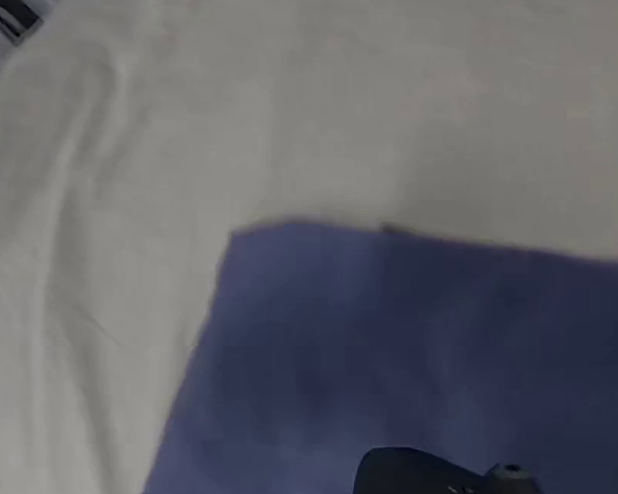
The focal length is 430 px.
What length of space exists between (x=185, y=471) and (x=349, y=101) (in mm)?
205

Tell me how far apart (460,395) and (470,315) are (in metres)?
0.03

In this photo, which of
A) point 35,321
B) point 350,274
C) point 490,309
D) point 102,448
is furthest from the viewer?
point 35,321

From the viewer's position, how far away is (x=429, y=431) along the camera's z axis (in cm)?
13.3

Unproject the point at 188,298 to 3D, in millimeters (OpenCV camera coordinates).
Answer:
(-60, 26, 213)

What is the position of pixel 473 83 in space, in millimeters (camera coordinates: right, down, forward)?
(96, -86, 224)

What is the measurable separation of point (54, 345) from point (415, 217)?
0.695ft

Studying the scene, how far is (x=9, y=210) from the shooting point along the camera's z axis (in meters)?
0.29

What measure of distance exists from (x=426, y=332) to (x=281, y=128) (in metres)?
0.15

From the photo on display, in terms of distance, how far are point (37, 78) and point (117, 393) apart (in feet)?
1.22

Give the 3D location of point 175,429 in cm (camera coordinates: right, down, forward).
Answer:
(-5.2, 7.8, 16.6)

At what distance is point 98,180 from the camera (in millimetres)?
271

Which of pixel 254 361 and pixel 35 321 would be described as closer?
pixel 254 361

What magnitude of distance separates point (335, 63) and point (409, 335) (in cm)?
18.0

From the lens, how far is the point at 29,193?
290 millimetres

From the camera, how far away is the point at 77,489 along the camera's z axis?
17.8 centimetres

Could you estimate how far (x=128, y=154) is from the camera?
27.3cm

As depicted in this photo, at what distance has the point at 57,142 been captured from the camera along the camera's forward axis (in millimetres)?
309

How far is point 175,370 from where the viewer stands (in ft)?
0.65

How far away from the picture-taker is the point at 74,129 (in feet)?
1.01

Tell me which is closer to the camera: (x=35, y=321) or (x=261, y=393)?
(x=261, y=393)

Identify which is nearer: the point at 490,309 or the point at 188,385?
the point at 490,309

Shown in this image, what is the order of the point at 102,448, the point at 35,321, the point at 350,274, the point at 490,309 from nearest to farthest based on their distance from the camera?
the point at 490,309 → the point at 350,274 → the point at 102,448 → the point at 35,321
